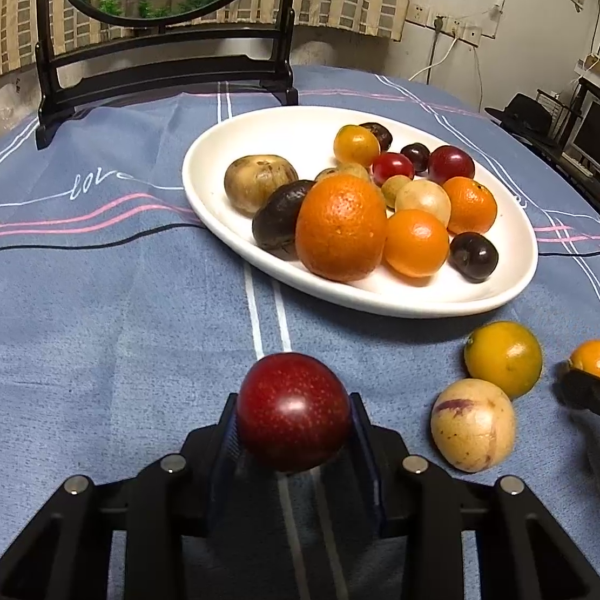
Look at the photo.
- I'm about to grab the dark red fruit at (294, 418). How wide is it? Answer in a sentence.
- The real width of the dark red fruit at (294, 418) is roughly 36 mm.
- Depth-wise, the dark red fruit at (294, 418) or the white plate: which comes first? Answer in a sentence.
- Between the dark red fruit at (294, 418) and the white plate, the lens is nearest to the dark red fruit.
